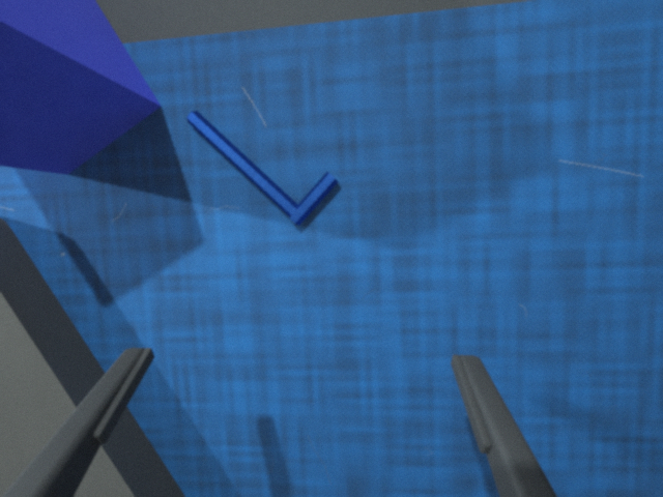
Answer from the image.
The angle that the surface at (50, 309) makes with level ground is 90 deg.
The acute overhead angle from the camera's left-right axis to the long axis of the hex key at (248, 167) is 43 deg.
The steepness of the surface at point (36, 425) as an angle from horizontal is 0 deg.
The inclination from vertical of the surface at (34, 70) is 0 deg.
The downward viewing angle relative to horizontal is 82 deg.
